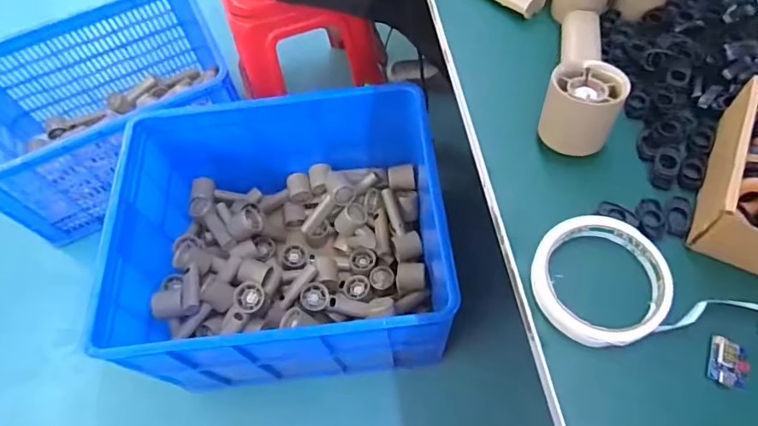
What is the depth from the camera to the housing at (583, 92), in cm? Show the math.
Edge pixels: (597, 12), (563, 155)
True span across the line of sight ≈ 12.8 cm
Span in the image = √((597 − 563)² + (155 − 12)²) = 147 px
Focal length ≈ 490 px
Distance = focal length × true span / span in the image = 490 × 12.8 / 147 = 42.7 cm
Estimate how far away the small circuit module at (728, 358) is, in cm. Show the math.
Edge pixels: (726, 337), (726, 387)
True span across the line of sight ≈ 3.3 cm
Span in the image = 387 − 337 = 50 px
Distance = focal length × true span / span in the image = 490 × 3.3 / 50 = 32.3 cm
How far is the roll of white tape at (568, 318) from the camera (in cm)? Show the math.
Edge pixels: (530, 282), (674, 283)
True span across the line of sight ≈ 10.4 cm
Span in the image = √((674 − 530)² + (283 − 282)²) = 144 px
Distance = focal length × true span / span in the image = 490 × 10.4 / 144 = 35.4 cm
